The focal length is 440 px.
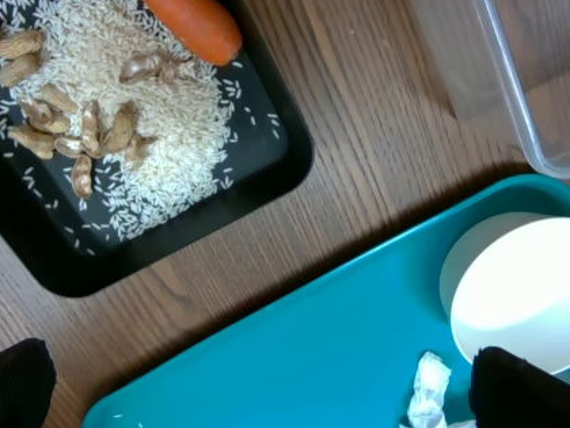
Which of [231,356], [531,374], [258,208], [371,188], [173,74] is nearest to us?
[531,374]

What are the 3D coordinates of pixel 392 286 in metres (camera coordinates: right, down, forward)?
(0.080, 0.053, 0.332)

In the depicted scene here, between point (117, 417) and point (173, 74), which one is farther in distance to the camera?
point (117, 417)

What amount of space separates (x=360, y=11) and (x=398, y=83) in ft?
0.166

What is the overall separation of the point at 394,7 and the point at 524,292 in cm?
22.6

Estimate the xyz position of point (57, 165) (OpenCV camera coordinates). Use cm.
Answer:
(-14.6, -3.1, 27.5)

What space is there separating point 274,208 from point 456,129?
0.436 ft

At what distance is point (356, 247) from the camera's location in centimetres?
32.1

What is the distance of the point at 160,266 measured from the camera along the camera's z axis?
0.310 metres

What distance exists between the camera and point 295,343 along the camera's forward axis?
1.115ft

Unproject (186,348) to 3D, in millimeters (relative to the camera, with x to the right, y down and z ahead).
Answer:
(-76, 103, 335)

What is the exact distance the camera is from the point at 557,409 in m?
0.072

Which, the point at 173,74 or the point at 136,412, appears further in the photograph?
the point at 136,412

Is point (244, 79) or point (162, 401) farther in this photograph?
point (162, 401)

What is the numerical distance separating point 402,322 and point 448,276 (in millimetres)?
54

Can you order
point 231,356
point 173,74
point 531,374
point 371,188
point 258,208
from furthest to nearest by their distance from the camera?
point 231,356, point 371,188, point 258,208, point 173,74, point 531,374

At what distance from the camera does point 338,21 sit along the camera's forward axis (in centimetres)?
26.7

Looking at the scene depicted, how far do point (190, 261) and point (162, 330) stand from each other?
2.44 inches

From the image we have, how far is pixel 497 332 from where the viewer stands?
34.1 centimetres

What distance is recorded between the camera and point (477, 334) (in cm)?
33.5

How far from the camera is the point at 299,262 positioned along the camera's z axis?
12.60 inches

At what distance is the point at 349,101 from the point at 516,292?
0.192 m

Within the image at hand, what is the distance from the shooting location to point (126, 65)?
10.00 inches
